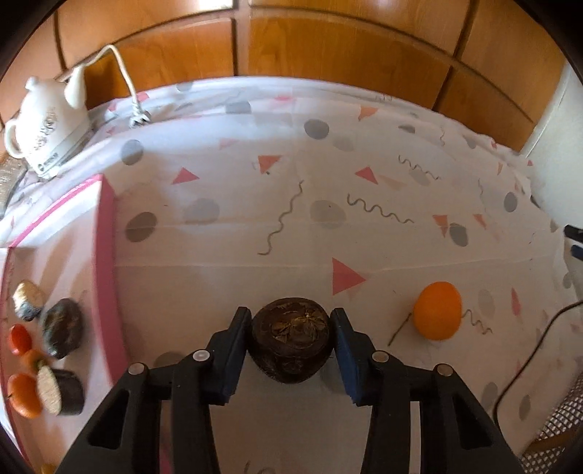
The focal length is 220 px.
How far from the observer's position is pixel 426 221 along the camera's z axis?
0.636 feet

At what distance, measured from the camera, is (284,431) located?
3.91 inches

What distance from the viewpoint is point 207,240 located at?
15.8cm

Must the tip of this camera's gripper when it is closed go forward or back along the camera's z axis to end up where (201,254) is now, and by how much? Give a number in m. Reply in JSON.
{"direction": "forward", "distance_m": 0.022}

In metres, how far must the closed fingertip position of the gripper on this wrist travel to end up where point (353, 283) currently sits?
0.053

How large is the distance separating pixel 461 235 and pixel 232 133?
280 millimetres

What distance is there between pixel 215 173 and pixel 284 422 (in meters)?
0.208

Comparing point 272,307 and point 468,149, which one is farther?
point 468,149

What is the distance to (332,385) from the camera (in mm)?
116

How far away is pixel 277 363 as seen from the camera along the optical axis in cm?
9.2

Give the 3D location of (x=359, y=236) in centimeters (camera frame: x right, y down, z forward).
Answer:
(5.7, -1.5, 17.6)

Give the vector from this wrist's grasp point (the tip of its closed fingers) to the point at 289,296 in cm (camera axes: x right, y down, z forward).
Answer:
(0.0, -0.7, 1.4)

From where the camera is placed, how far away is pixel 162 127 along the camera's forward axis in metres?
0.197

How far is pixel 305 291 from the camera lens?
0.482ft

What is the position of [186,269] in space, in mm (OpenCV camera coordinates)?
(-72, 11, 145)

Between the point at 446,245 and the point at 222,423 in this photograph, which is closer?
the point at 222,423

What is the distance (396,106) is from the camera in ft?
1.013

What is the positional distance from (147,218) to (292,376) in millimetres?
166

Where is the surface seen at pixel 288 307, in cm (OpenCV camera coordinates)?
(-0.1, 2.6, 11.0)

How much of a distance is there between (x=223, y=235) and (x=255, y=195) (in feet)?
0.155

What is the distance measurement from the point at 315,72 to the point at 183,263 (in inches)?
14.29

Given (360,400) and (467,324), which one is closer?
(360,400)

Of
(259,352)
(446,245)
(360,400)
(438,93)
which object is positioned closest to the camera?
(360,400)

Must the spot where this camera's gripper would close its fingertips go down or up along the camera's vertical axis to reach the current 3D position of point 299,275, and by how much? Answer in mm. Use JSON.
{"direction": "up", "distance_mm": 20}

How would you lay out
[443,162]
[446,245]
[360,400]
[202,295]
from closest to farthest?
[360,400] < [202,295] < [446,245] < [443,162]

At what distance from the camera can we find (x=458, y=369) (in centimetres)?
12.0

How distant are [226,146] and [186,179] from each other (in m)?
0.062
